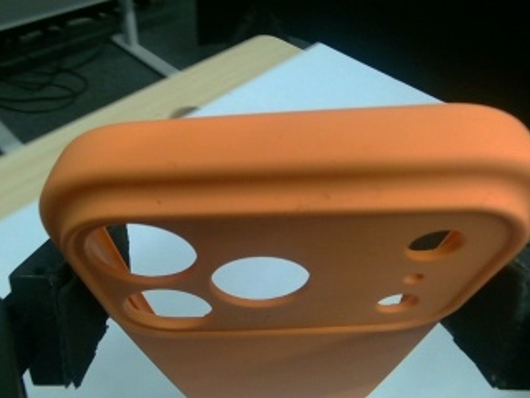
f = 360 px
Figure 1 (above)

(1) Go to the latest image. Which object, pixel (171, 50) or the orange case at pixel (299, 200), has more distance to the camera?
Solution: pixel (171, 50)
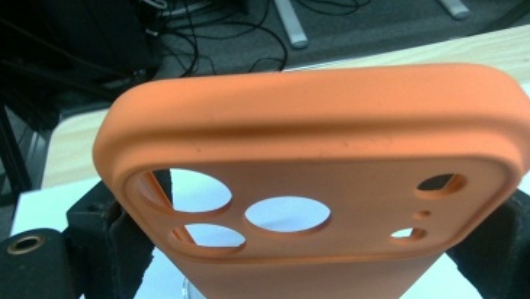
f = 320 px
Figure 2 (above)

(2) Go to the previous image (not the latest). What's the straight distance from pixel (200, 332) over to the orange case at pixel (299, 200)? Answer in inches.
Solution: around 1.8 inches
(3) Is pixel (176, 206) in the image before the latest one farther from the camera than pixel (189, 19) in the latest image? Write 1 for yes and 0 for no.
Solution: 0
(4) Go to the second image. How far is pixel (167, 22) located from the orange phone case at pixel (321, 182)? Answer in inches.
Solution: around 64.3 inches
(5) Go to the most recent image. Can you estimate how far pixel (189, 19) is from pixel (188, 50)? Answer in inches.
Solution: around 8.3 inches
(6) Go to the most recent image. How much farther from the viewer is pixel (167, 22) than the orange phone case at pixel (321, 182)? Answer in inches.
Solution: around 56.7 inches
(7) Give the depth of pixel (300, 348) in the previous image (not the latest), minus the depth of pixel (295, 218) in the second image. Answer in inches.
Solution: -6.4 inches
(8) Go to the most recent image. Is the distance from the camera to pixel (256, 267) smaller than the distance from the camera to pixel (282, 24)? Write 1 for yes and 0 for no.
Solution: 1
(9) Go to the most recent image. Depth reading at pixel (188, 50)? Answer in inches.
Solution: around 55.5 inches
